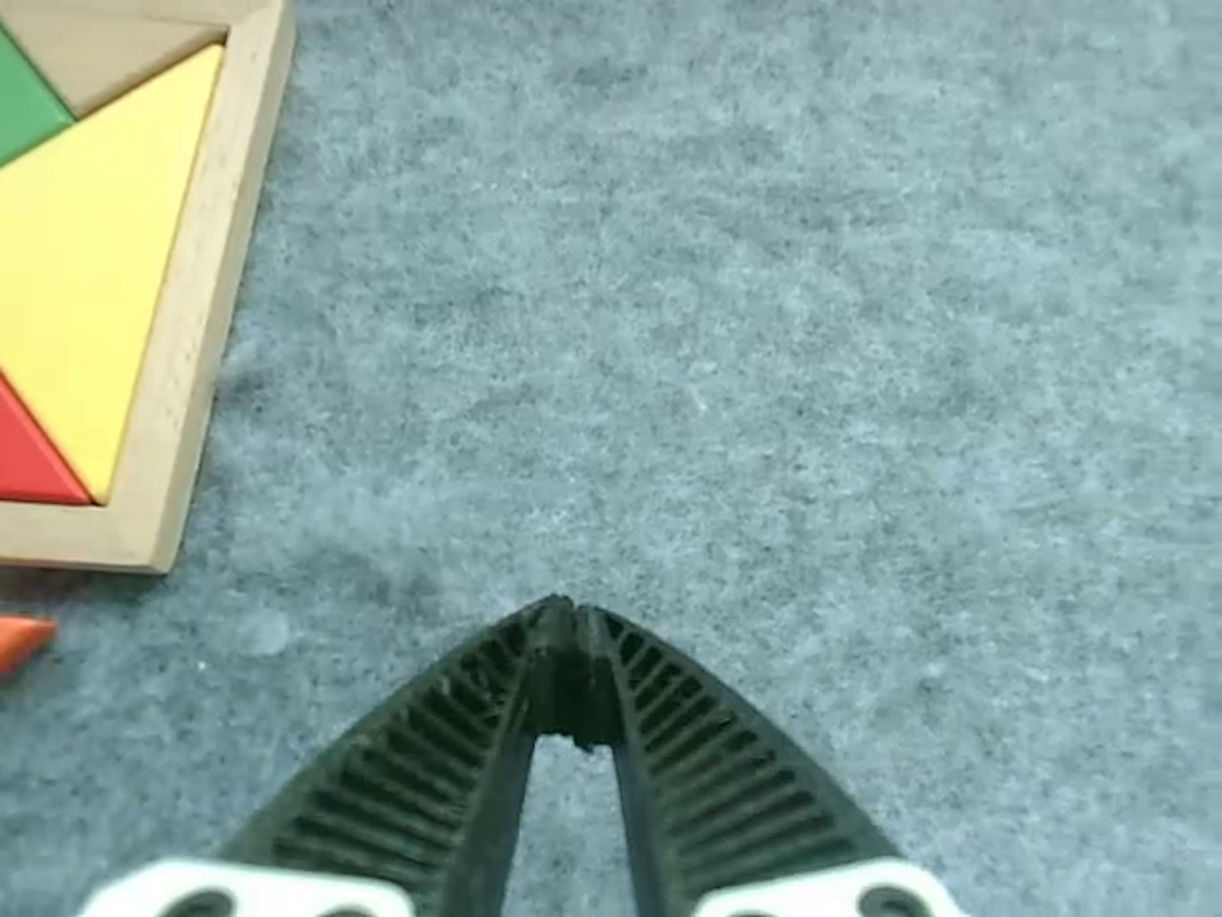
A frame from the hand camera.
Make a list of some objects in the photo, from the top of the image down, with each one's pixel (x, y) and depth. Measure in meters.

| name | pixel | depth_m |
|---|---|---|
| green triangle block | [31, 111] | 0.165 |
| wooden puzzle tray | [136, 134] | 0.166 |
| yellow triangle block | [88, 216] | 0.160 |
| red triangle block | [31, 467] | 0.146 |
| red triangle block | [20, 639] | 0.140 |

